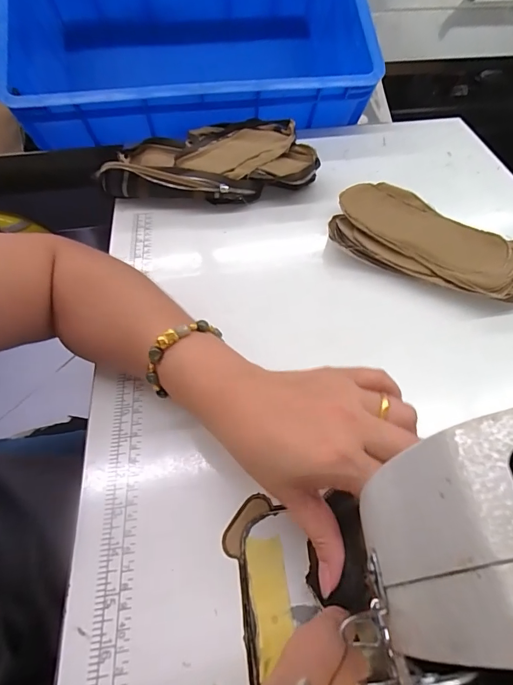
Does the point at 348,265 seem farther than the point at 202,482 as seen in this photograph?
Yes

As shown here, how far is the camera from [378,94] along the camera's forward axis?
28.59 inches

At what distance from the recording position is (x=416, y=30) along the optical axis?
828 mm

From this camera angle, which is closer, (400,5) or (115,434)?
(115,434)

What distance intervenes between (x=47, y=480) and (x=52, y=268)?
0.194m

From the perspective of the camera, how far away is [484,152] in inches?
21.22

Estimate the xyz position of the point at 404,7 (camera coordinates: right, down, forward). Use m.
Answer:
(0.326, -0.741, 0.782)

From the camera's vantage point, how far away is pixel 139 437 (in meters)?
0.324

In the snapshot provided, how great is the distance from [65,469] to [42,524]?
4.6cm

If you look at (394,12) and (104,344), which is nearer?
(104,344)

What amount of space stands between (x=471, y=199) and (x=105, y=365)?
0.487 meters

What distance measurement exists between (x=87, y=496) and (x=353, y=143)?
546 mm

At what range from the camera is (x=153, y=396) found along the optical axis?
342 mm

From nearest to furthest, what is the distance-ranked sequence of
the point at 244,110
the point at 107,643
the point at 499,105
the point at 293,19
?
the point at 107,643 → the point at 244,110 → the point at 293,19 → the point at 499,105

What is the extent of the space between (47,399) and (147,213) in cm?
44.4

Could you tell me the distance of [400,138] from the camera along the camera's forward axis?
55.6 cm

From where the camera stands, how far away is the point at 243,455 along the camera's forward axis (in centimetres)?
25.6

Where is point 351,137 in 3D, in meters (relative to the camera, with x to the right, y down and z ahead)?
(0.144, -0.312, 0.558)

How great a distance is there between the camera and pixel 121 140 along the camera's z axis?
55.2 centimetres

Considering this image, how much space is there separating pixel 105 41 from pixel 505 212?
0.757 metres

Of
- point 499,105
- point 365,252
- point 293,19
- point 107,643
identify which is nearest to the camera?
point 107,643

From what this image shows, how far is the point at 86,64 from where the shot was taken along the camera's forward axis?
656 mm

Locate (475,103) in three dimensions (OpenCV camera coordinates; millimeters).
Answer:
(979, -1073, 1622)
